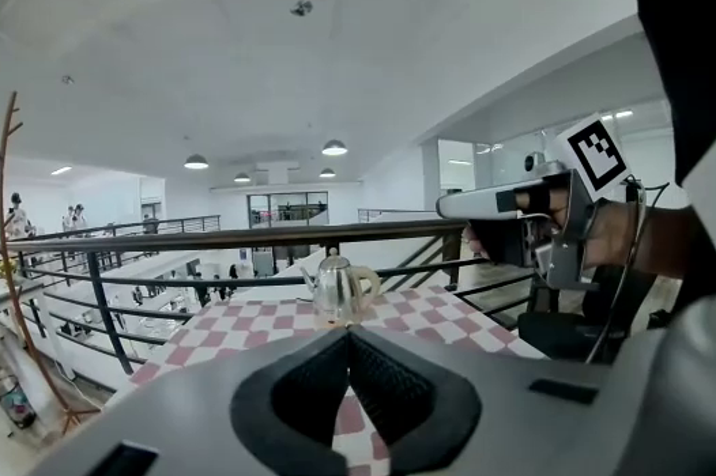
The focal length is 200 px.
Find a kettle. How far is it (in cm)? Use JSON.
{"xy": [340, 299], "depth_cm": 58.2}
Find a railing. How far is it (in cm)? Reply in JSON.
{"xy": [443, 231], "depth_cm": 92.9}
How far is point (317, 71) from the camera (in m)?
3.14
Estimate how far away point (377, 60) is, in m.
2.91
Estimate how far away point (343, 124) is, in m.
4.99
